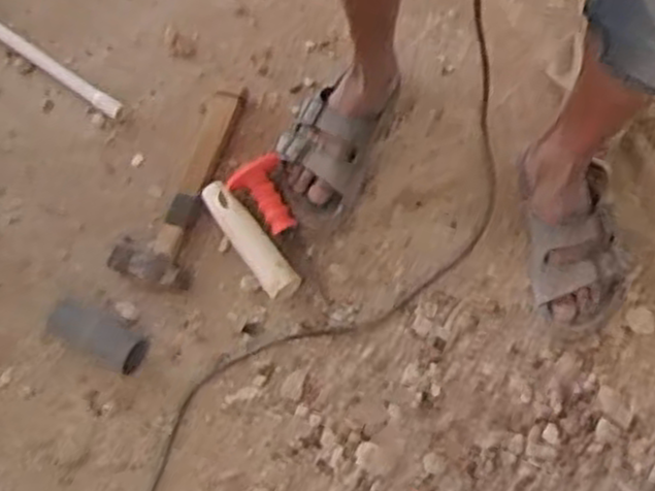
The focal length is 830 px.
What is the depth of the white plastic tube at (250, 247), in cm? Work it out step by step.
Opposite edges: (207, 185), (289, 295)
Physical size parallel to the image plane ≈ 17.6 cm
Size in the image = √((289 − 207)² + (295 − 185)²) = 137 px
Depth = focal length × physical size / size in the image = 830 × 17.6 / 137 = 106.6 cm
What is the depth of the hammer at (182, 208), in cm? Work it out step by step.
Opposite edges: (247, 91), (125, 277)
Physical size parallel to the image plane ≈ 29.5 cm
Size in the image = √((247 − 125)² + (277 − 91)²) = 222 px
Depth = focal length × physical size / size in the image = 830 × 29.5 / 222 = 110.3 cm
